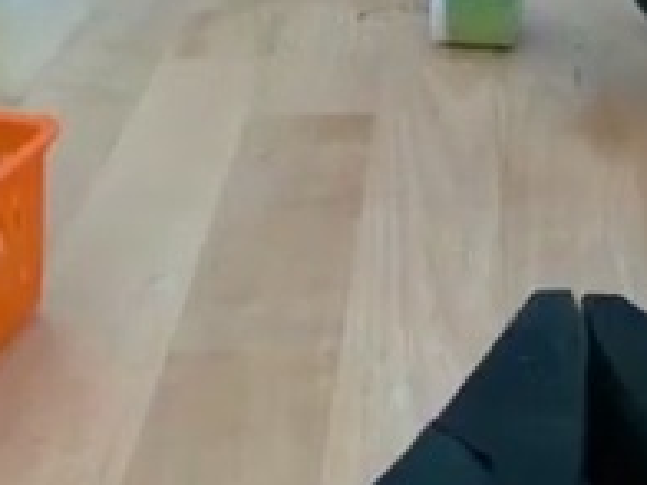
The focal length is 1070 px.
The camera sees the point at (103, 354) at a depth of 0.305 m.
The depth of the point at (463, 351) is 0.290 m.
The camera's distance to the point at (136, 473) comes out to 0.268 m.
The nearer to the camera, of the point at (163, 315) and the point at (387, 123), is the point at (163, 315).
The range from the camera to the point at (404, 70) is 0.430 m.
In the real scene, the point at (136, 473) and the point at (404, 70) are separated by 0.217 m, point to point.
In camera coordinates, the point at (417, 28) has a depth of 0.462 m.
